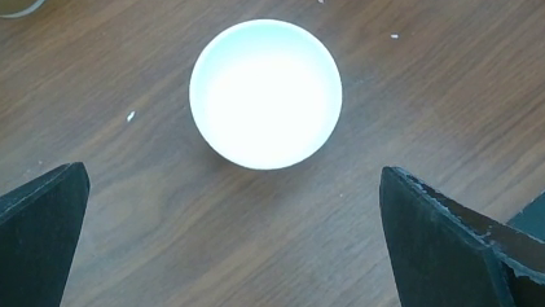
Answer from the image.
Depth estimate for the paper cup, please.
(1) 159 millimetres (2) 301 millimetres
(2)
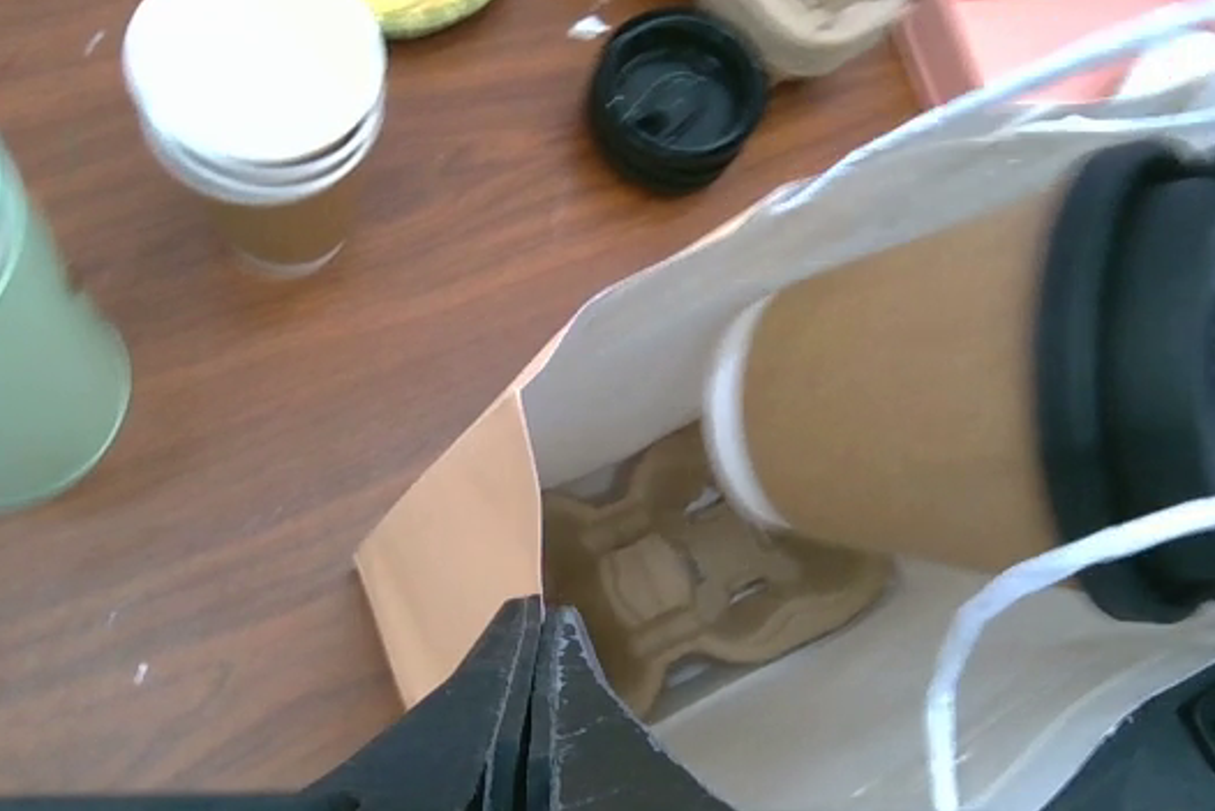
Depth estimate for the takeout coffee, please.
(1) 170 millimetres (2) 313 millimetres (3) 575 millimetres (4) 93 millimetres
(1)
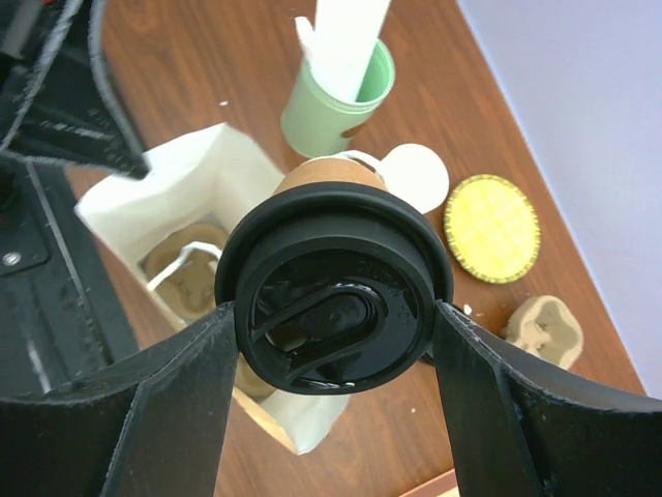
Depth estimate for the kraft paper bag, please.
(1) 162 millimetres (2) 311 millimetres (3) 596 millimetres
(2)
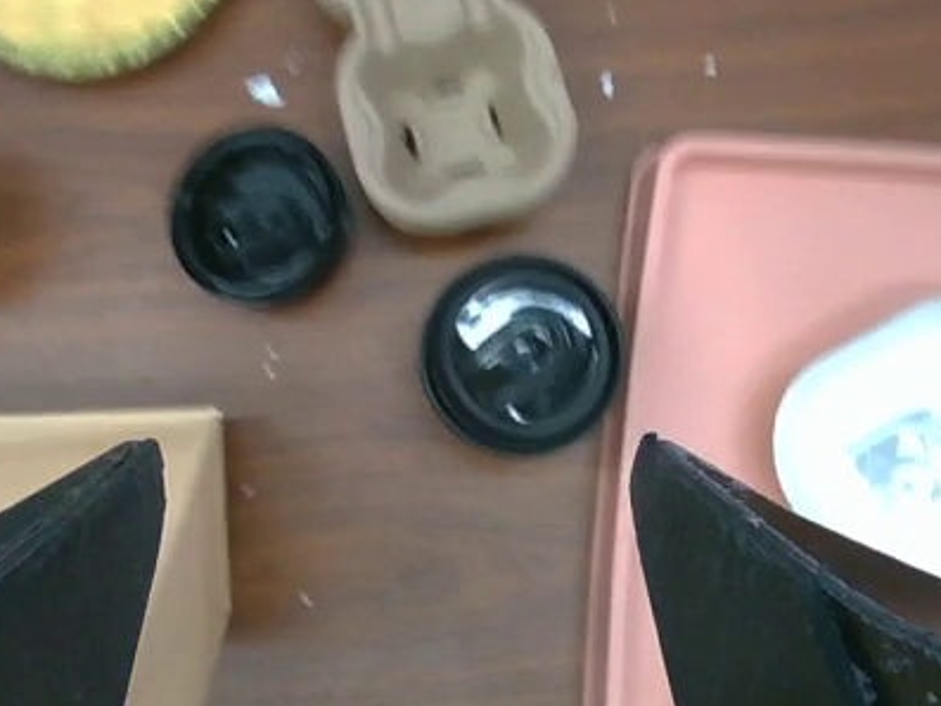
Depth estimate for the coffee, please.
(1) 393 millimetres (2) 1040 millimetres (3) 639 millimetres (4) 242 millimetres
(1)
